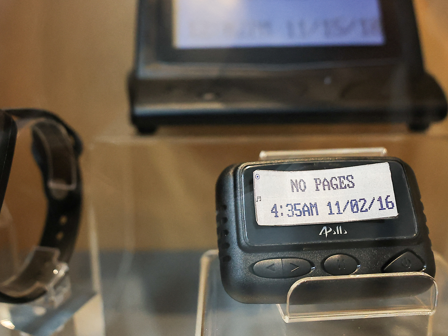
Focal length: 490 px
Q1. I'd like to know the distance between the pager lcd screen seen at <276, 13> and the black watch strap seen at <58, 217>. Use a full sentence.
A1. The distance separating the pager lcd screen seen at <276, 13> and the black watch strap seen at <58, 217> is roughly 115 mm.

